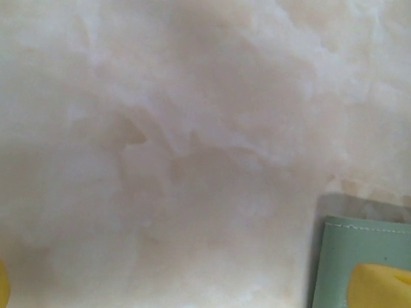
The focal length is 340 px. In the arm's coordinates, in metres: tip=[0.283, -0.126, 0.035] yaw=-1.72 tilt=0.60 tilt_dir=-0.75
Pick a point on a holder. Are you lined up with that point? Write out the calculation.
Holder: at (390, 242)
Going straight down, the gripper lands at: (152, 256)
Gap right in the image ≈ 0.094 m
Gap up in the image ≈ 0.001 m
Image right, in the arm's axes = (cos(yaw), sin(yaw)) = (cos(-1.72), sin(-1.72)) = (-0.149, -0.989)
Image up, in the arm's axes = (-sin(yaw), cos(yaw)) = (0.989, -0.149)
Move = gap right × image right + gap up × image up = 0.094 × (-0.149, -0.989) + 0.001 × (0.989, -0.149) = (-0.013, -0.093) m
New position = tip + move = (0.283, -0.126) + (-0.013, -0.093) = (0.270, -0.219) m
Distance to move = √((-0.013)² + (-0.093)²) = 0.094 m
Lined up (within 0.02 m)? 0.094 ≥ 0.02, so no
